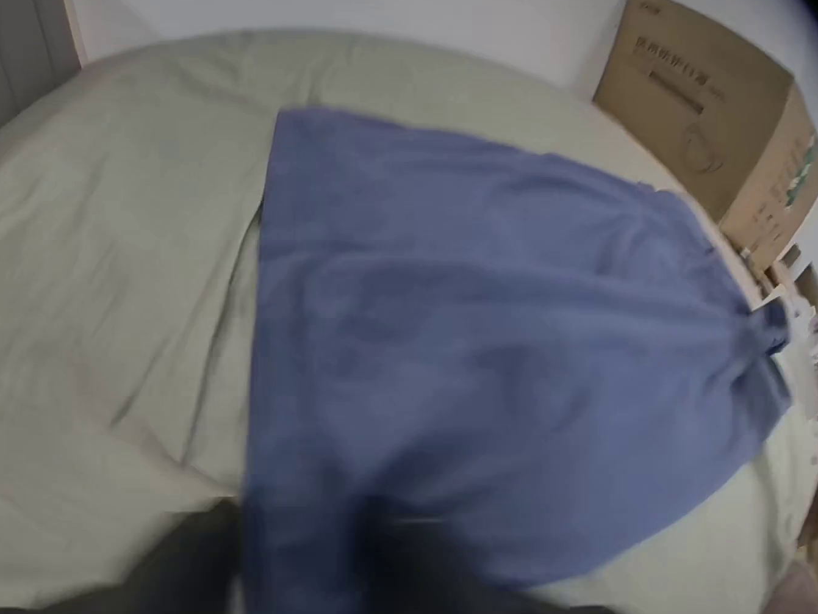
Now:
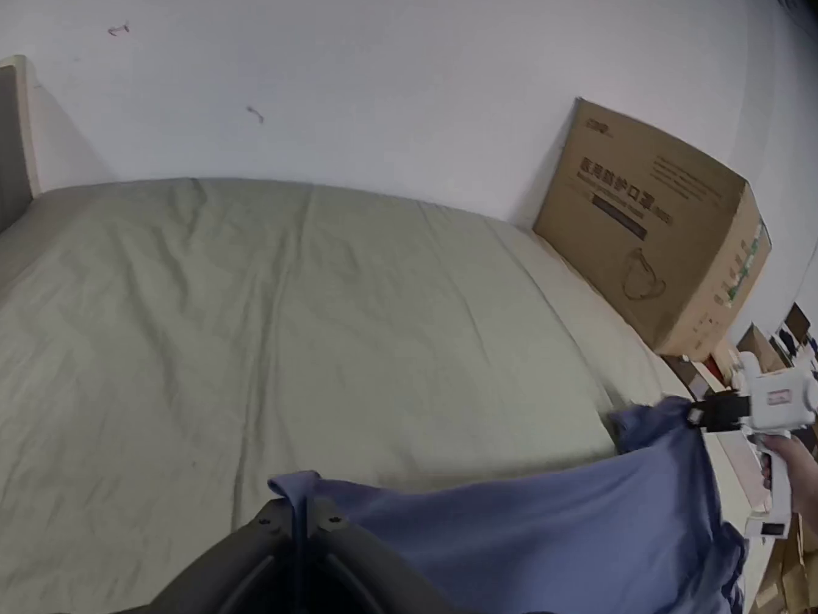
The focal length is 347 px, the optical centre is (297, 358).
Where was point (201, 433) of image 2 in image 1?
[249, 132]
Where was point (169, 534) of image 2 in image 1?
[205, 188]
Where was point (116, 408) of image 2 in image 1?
[165, 129]
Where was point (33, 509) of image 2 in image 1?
[65, 202]
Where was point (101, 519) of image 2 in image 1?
[134, 190]
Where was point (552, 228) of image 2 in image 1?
[612, 99]
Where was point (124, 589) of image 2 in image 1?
[142, 234]
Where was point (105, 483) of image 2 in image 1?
[145, 168]
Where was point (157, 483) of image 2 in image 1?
[199, 160]
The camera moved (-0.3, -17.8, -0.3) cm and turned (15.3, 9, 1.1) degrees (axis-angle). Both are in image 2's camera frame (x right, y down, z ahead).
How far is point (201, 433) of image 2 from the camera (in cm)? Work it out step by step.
In image 1: (249, 132)
Lens distortion: too large to triangulate
Depth by eye ≈ 28.0 cm
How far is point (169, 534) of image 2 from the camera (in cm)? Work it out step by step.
In image 1: (205, 188)
Lens distortion: too large to triangulate
Depth by eye ≈ 21.6 cm
